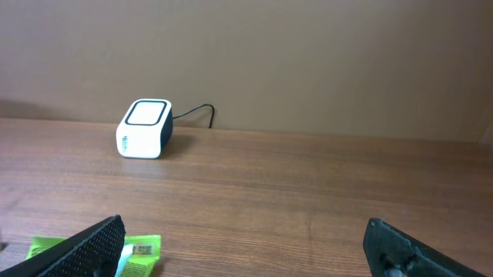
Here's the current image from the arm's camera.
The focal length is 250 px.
Work out how the tool tip must move in its own frame to touch the green packet. (in m)
0.114 m to the left / 0.171 m down / 0.134 m forward
